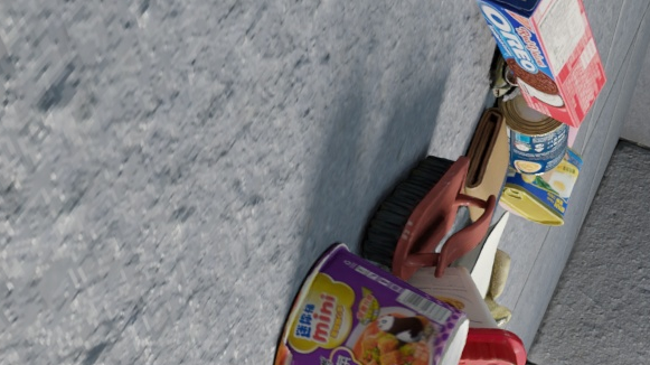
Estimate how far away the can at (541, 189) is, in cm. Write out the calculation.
Opposite edges: (569, 149), (545, 225)
Real span parallel to the image plane ≈ 9.3 cm
Apparent span = √((569 − 545)² + (225 − 149)²) = 80 px
Focal length ≈ 1030 px
Depth = focal length × real span / apparent span = 1030 × 9.3 / 80 = 119.7 cm
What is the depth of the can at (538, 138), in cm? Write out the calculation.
Opposite edges: (519, 92), (519, 173)
Real span parallel to the image plane ≈ 8.5 cm
Apparent span = 173 − 92 = 81 px
Depth = focal length × real span / apparent span = 1030 × 8.5 / 81 = 108.1 cm
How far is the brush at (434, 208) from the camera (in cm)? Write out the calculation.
Opposite edges: (364, 257), (467, 157)
Real span parallel to the image plane ≈ 10.8 cm
Apparent span = √((467 − 364)² + (257 − 157)²) = 144 px
Depth = focal length × real span / apparent span = 1030 × 10.8 / 144 = 77.2 cm
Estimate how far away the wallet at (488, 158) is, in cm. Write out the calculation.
Opposite edges: (488, 109), (475, 221)
Real span parallel to the image plane ≈ 11.3 cm
Apparent span = √((488 − 475)² + (221 − 109)²) = 113 px
Depth = focal length × real span / apparent span = 1030 × 11.3 / 113 = 103.0 cm
